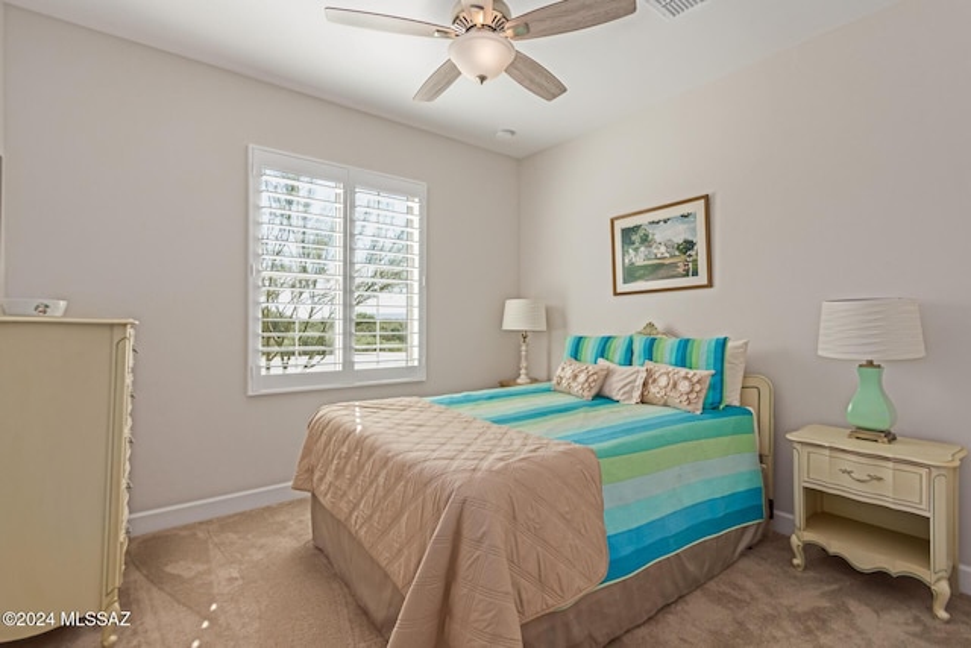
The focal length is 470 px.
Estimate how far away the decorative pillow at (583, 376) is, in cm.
309.2
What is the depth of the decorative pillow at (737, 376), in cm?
274.6
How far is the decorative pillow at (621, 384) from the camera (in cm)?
292.0
